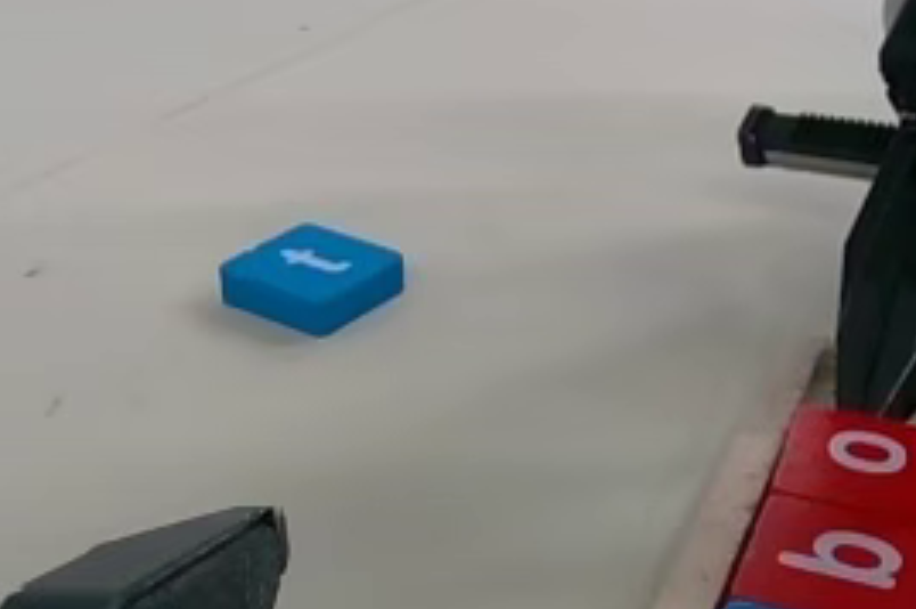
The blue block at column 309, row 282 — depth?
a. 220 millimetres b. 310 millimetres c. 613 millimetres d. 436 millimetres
b
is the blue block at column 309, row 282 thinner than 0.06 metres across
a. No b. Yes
b
